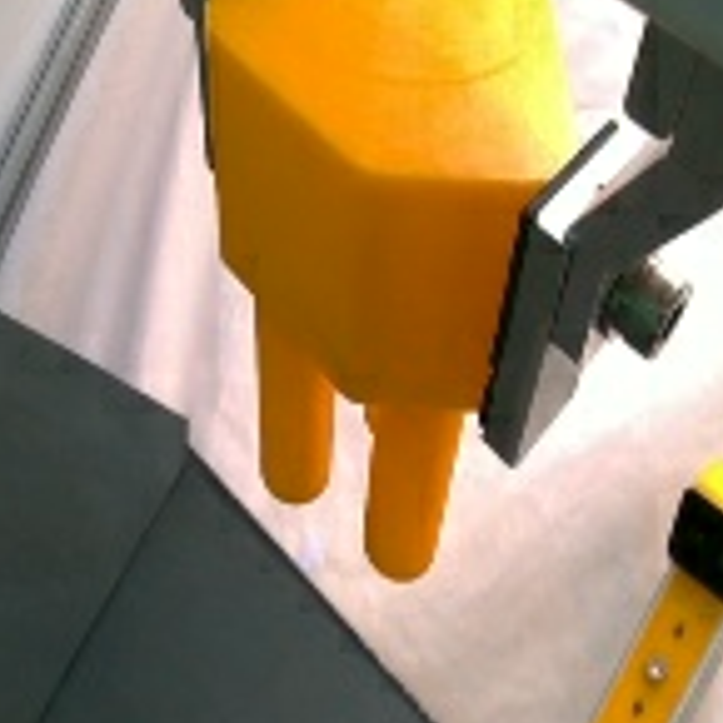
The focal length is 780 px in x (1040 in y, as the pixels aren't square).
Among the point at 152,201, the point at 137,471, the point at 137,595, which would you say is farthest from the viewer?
the point at 152,201

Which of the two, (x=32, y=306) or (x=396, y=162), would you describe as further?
(x=32, y=306)

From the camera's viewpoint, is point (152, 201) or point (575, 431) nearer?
point (575, 431)

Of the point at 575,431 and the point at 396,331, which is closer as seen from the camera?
the point at 396,331

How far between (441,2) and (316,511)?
50.7cm

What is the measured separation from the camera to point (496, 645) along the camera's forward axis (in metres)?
0.502

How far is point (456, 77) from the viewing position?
11.5cm

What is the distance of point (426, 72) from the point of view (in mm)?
115

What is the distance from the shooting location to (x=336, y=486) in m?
0.612

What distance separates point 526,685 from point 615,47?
1.249 ft

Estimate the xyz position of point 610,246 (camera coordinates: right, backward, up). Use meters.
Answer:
(0.029, -0.094, 0.010)

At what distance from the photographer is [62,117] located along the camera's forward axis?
930 mm

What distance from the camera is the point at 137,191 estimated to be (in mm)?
828

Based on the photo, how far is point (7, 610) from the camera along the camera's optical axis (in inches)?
15.70

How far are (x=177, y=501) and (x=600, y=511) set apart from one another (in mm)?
273

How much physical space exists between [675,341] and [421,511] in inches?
15.60

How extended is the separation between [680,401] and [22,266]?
0.716 m

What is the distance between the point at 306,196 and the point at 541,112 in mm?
35

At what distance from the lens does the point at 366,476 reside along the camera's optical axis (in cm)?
60.3

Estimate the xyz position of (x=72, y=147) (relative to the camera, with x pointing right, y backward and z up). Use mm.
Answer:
(-338, -907, 188)

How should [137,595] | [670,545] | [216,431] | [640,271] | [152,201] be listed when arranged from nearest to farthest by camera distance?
[640,271] → [670,545] → [137,595] → [216,431] → [152,201]

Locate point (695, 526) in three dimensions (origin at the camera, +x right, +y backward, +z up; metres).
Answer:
(0.174, -0.411, -0.065)

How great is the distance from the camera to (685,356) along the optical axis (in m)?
0.506
